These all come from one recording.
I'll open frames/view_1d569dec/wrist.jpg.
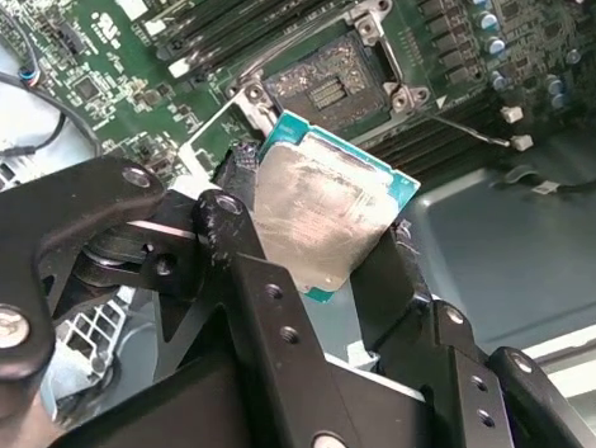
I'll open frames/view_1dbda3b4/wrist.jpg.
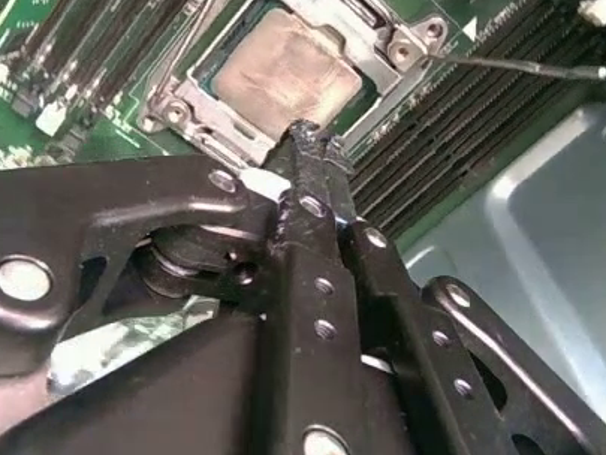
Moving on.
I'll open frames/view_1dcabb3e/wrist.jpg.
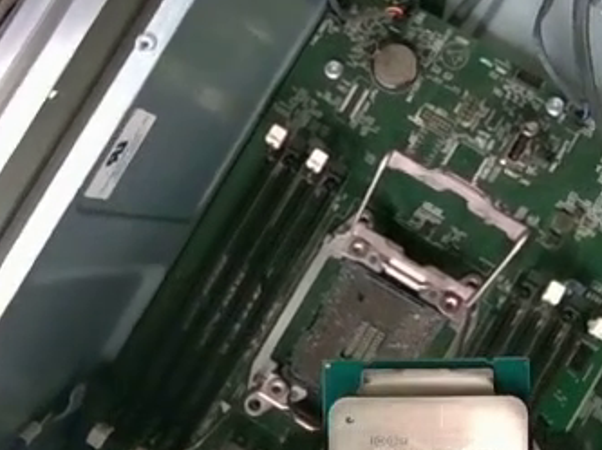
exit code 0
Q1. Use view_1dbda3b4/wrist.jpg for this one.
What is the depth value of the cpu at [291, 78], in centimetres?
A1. 21 cm.

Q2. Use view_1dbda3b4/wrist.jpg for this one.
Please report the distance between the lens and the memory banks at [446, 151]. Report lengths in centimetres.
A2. 23 cm.

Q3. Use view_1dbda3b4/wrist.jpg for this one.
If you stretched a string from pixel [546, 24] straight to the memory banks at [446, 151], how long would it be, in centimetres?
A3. 6 cm.

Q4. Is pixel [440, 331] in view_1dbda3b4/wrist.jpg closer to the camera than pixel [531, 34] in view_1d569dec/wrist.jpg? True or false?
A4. True.

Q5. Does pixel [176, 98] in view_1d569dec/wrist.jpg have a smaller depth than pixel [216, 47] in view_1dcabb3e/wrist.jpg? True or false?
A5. False.

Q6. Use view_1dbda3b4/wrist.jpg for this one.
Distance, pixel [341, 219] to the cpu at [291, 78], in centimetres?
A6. 9 cm.

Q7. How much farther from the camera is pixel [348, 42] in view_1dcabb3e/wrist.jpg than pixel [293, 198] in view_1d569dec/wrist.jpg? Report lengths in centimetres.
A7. 18 cm.

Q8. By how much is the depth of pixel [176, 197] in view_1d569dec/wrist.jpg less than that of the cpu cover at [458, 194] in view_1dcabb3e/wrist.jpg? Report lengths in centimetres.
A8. 20 cm.

